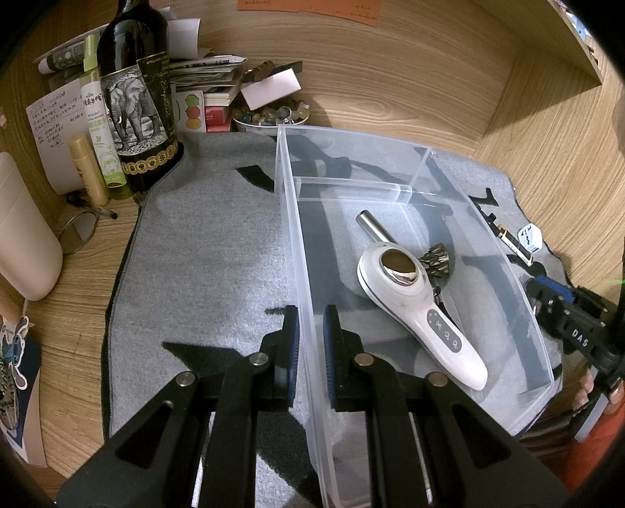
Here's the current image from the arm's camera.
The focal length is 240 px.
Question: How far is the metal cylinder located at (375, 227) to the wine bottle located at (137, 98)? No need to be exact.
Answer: 24 cm

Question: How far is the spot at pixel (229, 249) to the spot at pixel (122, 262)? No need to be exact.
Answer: 10 cm

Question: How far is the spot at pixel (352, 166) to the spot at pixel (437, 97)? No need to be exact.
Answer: 31 cm

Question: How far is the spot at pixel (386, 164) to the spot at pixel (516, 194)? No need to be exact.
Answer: 35 cm

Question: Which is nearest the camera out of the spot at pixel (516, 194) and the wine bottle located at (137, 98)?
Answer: the wine bottle located at (137, 98)

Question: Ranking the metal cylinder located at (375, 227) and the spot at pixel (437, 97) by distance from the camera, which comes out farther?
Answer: the spot at pixel (437, 97)

